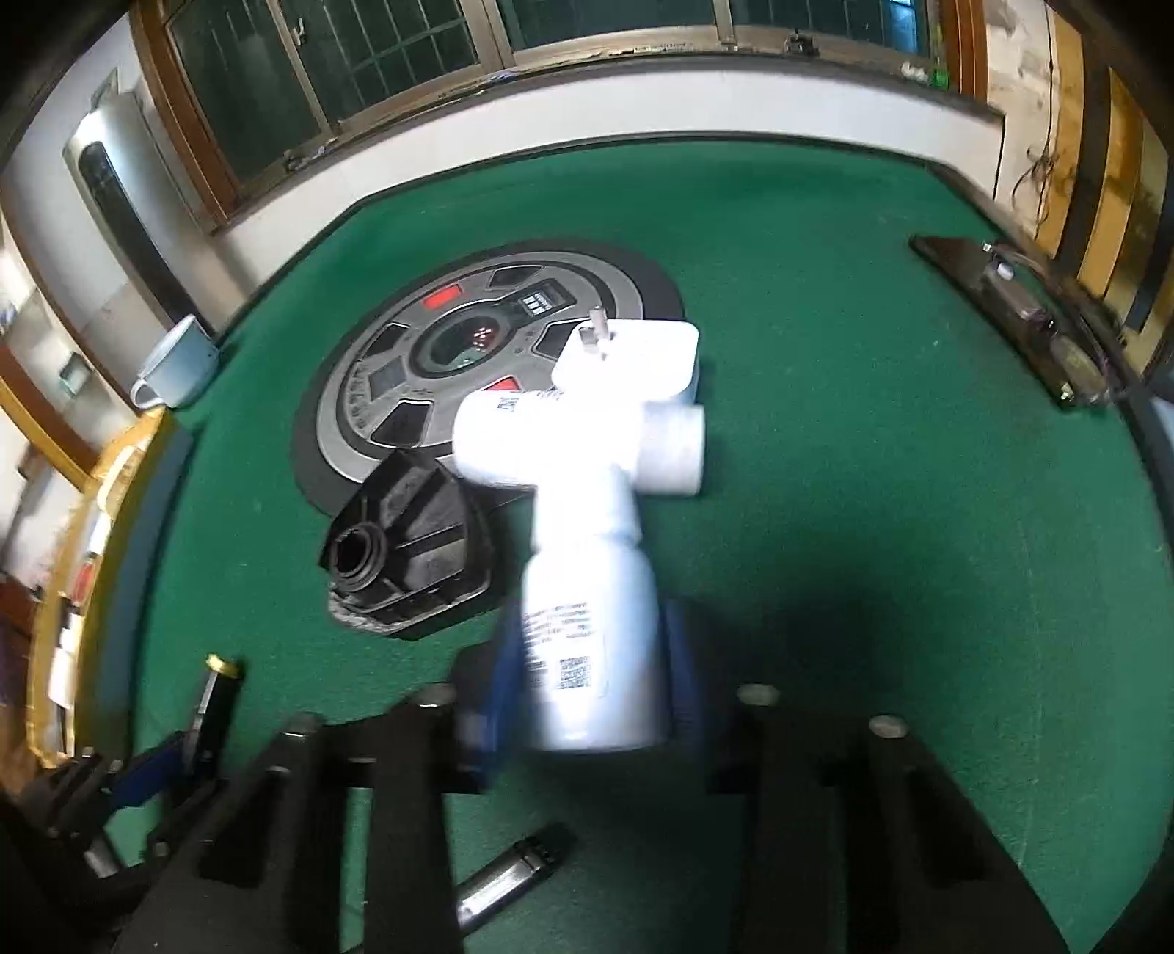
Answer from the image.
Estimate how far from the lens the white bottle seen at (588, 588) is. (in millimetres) ~105 millimetres
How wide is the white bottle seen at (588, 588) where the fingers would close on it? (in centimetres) ~3.3 centimetres
